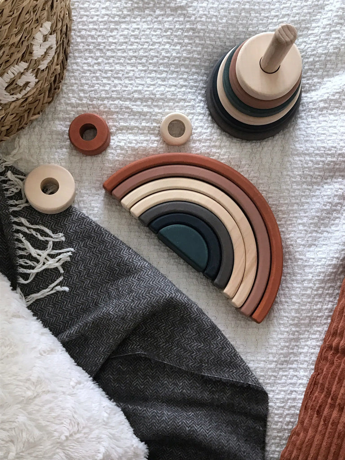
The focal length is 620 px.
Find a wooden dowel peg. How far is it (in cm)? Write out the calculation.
Location: (278, 48)
Opposite edges: (265, 71), (291, 25)
Apparent size = sqrt((291 - 265)^2 + (71 - 25)^2) = 53 px
True size: about 4.4 cm
Depth = focal length * true size / apparent size = 620 * 4.4 / 53 = 51.5 cm
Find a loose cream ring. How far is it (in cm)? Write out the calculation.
Location: (172, 127)
Opposite edges: (172, 145), (179, 112)
Apparent size = sqrt((179 - 172)^2 + (145 - 112)^2) = 34 px
True size: about 3.2 cm
Depth = focal length * true size / apparent size = 620 * 3.2 / 34 = 58.4 cm
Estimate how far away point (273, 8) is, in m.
0.61
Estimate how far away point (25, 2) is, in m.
0.48
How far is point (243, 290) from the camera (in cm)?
56.8
